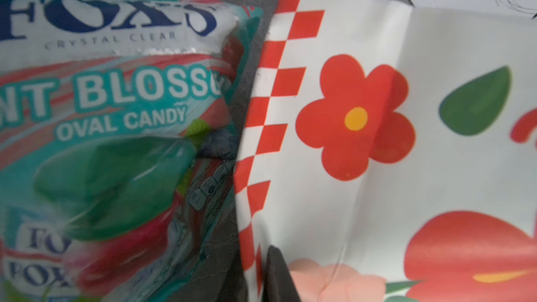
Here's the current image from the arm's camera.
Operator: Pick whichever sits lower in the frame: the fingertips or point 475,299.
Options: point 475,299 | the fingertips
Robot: point 475,299
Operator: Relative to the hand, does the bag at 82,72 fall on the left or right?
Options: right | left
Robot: left
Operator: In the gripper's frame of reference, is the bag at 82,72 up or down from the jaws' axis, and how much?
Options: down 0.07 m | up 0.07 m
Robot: up 0.07 m
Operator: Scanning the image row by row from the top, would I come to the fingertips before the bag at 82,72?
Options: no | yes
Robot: no
